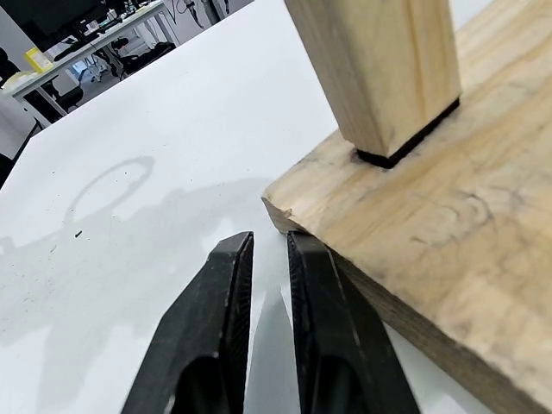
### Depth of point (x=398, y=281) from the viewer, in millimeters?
70 millimeters.

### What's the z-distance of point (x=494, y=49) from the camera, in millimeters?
It's 105 millimeters away.

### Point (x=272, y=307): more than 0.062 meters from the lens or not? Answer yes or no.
yes

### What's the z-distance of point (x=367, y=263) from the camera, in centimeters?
It's about 7.6 centimeters away.

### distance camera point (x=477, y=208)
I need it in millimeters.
73 millimeters.

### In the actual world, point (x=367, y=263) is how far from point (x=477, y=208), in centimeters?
Approximately 3.3 centimeters.

